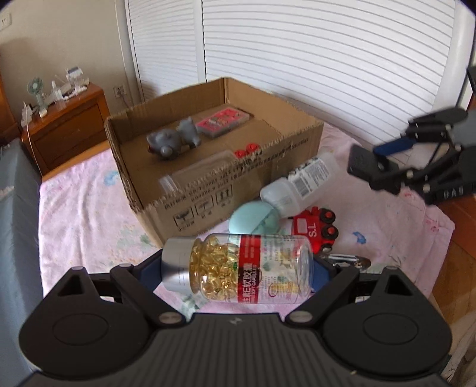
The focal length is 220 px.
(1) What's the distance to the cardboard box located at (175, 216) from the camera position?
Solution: 20.7 cm
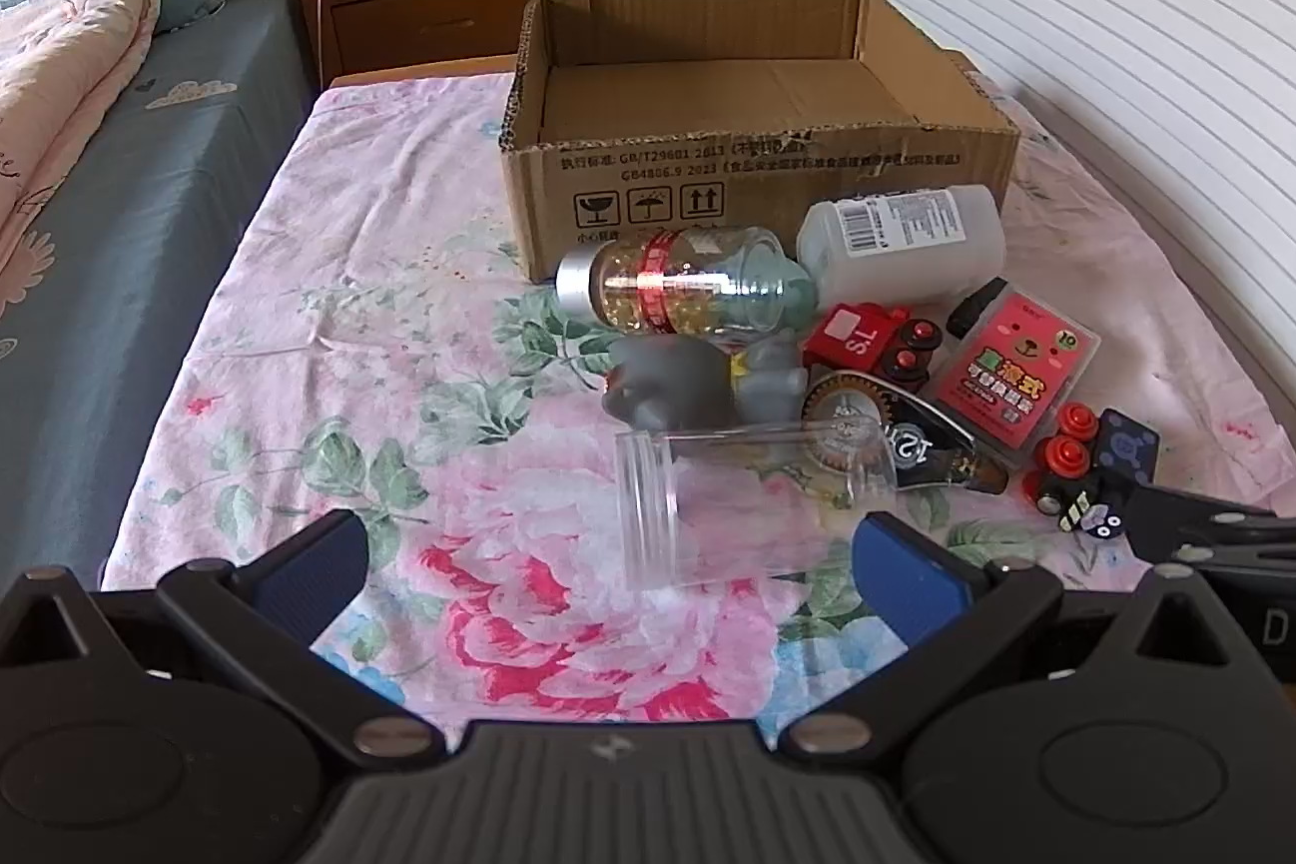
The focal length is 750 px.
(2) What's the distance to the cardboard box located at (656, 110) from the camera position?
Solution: 47.9 cm
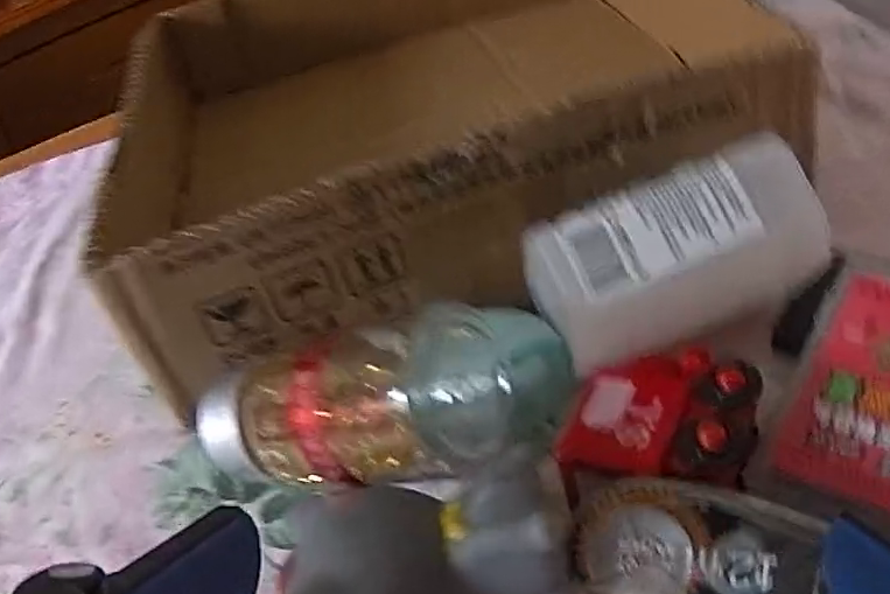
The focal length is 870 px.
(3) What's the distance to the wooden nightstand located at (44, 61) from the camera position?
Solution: 102.5 cm
